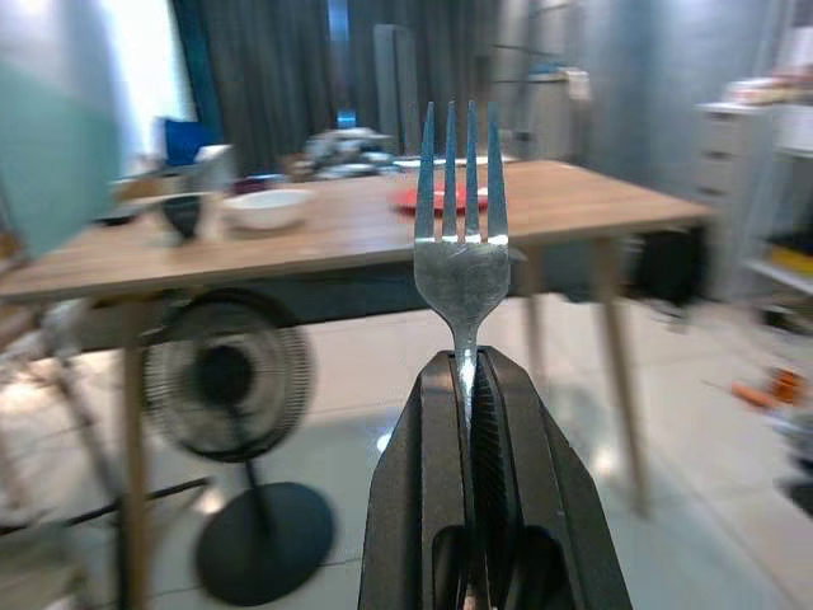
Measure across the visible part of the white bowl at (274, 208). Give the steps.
Physical size ≈ 13.6 cm
Endpoints: (228, 215), (303, 205)
Apparent size = sqrt((303 - 228)^2 + (215 - 205)^2) = 76 px
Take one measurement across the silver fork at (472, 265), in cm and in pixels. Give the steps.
Physical size ≈ 2.2 cm
Endpoints: (414, 265), (508, 265)
Apparent size = 508 - 414 = 94 px
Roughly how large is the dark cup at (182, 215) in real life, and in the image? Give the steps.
Physical size ≈ 7.4 cm
Endpoints: (179, 196), (186, 239)
Apparent size = sqrt((186 - 179)^2 + (239 - 196)^2) = 44 px
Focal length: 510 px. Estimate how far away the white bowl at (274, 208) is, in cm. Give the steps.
Depth = focal length * physical size / apparent size = 510 * 13.6 / 76 = 91.3 cm
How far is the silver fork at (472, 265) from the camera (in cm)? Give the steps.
Depth = focal length * physical size / apparent size = 510 * 2.2 / 94 = 11.9 cm
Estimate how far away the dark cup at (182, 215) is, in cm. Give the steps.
Depth = focal length * physical size / apparent size = 510 * 7.4 / 44 = 85.8 cm
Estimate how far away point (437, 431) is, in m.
0.077
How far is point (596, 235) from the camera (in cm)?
82.7
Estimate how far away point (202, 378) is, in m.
0.911
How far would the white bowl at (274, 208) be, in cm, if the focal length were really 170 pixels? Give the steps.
Depth = focal length * physical size / apparent size = 170 * 13.6 / 76 = 30.4 cm
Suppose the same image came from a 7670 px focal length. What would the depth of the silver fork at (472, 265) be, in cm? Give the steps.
Depth = focal length * physical size / apparent size = 7670 * 2.2 / 94 = 179.5 cm
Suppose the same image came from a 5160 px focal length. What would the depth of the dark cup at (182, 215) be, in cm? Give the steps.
Depth = focal length * physical size / apparent size = 5160 * 7.4 / 44 = 867.8 cm
